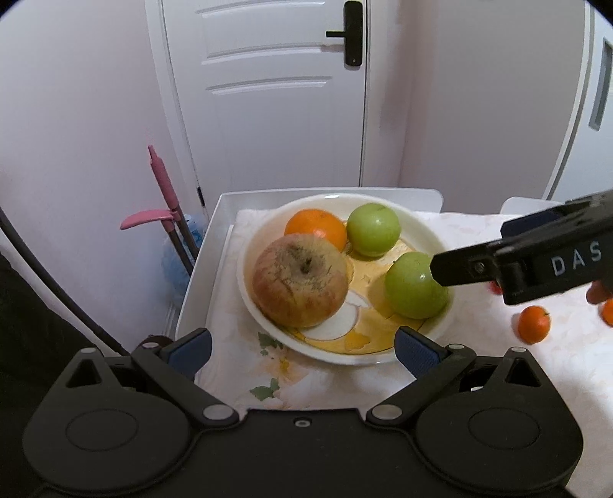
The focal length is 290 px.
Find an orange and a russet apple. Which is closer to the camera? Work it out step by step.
Orange: pixel (322, 223), depth: about 25.4 cm
Russet apple: pixel (301, 282), depth: about 19.1 cm
Comparison: 19.1 < 25.4
Answer: russet apple
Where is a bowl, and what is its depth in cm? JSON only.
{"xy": [358, 336], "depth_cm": 22.3}
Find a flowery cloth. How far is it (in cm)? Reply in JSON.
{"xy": [249, 371], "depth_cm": 20.6}
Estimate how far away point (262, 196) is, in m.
0.323
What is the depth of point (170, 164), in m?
1.078
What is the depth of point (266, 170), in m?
1.232
